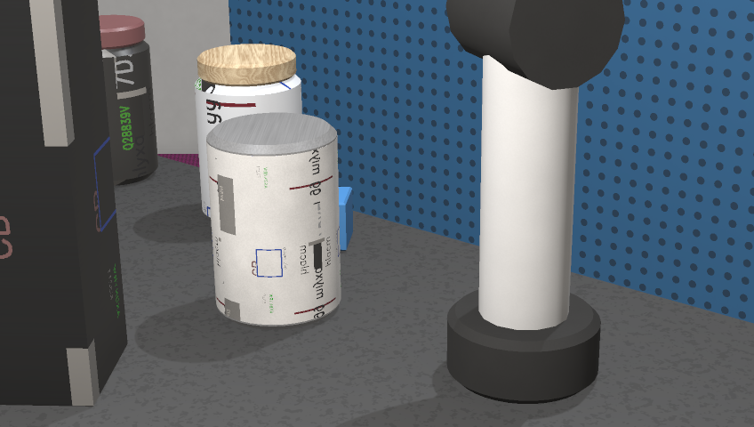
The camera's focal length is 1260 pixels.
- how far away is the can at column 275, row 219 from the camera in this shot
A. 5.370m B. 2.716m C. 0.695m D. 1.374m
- C.
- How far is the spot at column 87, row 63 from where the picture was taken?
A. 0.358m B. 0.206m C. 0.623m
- C.
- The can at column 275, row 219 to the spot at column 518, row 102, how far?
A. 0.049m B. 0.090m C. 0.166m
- C.
